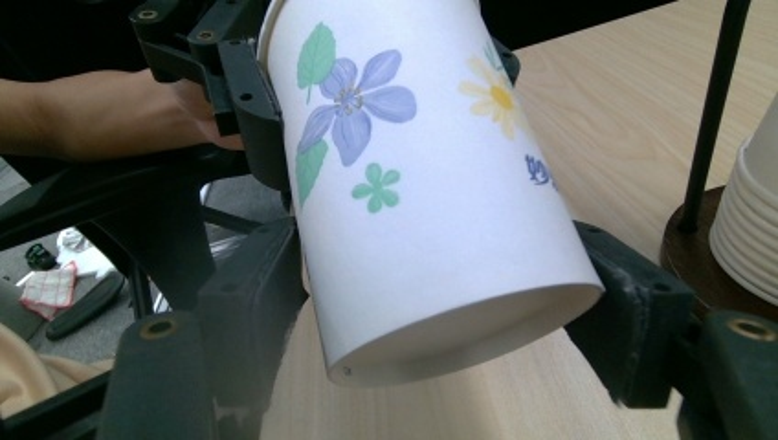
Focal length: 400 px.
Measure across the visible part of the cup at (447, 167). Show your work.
Physical size: about 5.1 cm
Endpoints: (293, 202), (539, 148)
Apparent size = sqrt((539 - 293)^2 + (202 - 148)^2) = 252 px
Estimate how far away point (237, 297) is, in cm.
6.5
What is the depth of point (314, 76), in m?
0.084
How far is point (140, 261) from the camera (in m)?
0.402
